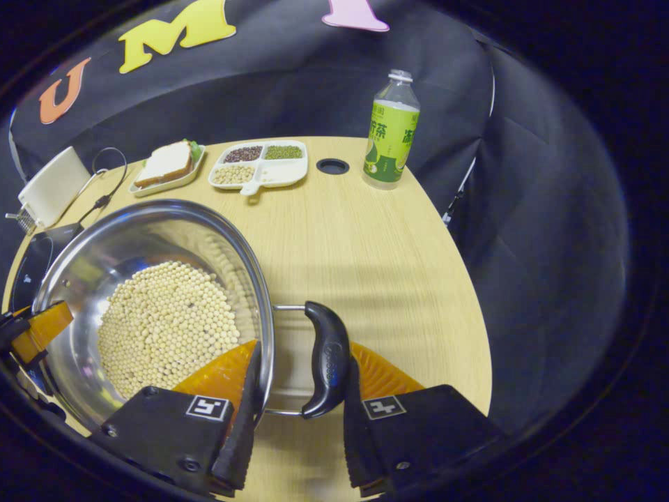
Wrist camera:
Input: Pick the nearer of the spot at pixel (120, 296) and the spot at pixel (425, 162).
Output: The spot at pixel (120, 296).
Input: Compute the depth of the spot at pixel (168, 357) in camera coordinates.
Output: 138 millimeters, roughly.
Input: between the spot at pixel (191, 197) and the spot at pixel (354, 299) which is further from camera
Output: The spot at pixel (191, 197), it's more distant.
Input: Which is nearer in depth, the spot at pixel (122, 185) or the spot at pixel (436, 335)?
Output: The spot at pixel (436, 335) is in front.
